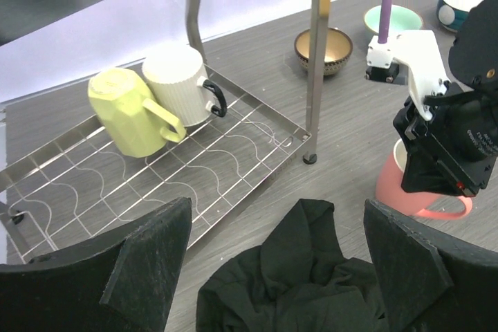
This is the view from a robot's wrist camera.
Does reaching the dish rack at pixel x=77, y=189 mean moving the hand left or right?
Left.
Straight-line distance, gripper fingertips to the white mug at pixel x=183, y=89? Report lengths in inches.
About 13 inches.
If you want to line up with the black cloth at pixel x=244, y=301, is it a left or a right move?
Left.
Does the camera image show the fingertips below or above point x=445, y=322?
Above.
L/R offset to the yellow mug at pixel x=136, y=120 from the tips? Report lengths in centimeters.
Left by 19 centimeters.
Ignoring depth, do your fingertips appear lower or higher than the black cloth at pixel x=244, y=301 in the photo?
Higher.
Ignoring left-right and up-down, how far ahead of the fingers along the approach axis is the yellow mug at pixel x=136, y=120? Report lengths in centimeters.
About 22 centimeters.
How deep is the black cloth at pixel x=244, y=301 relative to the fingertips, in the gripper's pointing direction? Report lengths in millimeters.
About 7 millimeters.
